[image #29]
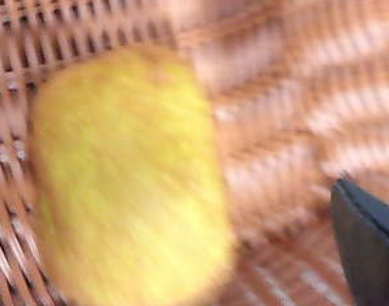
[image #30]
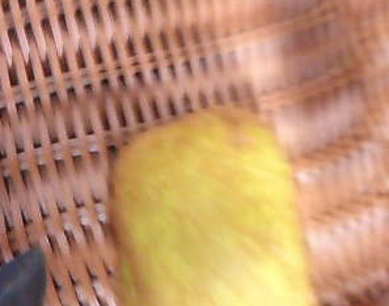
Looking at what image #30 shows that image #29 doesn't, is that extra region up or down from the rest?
up

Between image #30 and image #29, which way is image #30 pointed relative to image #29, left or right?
left

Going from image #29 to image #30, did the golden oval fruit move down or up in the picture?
down

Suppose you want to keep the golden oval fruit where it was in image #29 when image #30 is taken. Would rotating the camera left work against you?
yes

